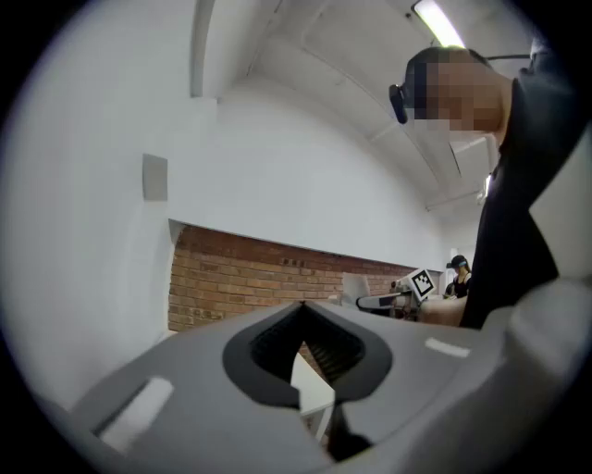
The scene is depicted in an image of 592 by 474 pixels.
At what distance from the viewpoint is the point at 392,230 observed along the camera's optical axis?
1.43m

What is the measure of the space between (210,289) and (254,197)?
0.63m

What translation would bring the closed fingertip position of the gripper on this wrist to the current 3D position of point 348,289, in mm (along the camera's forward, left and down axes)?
(196, -114, 71)

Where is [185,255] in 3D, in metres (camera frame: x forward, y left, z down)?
(0.716, 0.675, 0.112)

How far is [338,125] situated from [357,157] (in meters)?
0.45

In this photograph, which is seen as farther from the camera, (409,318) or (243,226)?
(243,226)

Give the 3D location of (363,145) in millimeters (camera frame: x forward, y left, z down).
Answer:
(1467, -831, -1135)

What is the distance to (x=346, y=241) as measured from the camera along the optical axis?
107.1cm

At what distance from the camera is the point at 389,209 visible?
1.47 m

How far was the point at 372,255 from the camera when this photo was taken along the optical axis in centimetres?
119.7

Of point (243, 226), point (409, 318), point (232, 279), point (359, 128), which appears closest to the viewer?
point (409, 318)

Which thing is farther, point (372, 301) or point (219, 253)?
point (219, 253)

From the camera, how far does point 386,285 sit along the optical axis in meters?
1.48

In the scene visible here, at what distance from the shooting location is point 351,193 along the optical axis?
3.918 ft

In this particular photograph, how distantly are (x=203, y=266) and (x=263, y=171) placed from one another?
70.5 centimetres

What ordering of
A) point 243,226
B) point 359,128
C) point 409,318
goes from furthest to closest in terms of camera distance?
point 359,128
point 243,226
point 409,318

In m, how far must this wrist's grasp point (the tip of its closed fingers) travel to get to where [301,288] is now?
0.96

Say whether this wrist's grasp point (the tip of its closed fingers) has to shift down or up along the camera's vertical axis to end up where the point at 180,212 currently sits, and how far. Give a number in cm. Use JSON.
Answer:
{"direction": "up", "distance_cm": 18.2}

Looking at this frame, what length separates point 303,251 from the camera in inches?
41.85

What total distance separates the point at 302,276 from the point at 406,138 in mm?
2271

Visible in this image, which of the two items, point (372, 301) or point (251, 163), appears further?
point (251, 163)

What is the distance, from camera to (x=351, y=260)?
1.27 meters

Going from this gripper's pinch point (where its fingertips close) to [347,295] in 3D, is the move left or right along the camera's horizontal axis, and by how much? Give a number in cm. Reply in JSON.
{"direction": "right", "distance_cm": 11.0}

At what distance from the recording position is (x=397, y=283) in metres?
0.32

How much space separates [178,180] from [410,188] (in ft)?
9.97

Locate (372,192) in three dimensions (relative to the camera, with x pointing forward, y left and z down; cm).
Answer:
(135.6, -81.4, -47.9)

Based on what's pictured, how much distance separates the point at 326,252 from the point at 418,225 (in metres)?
2.06
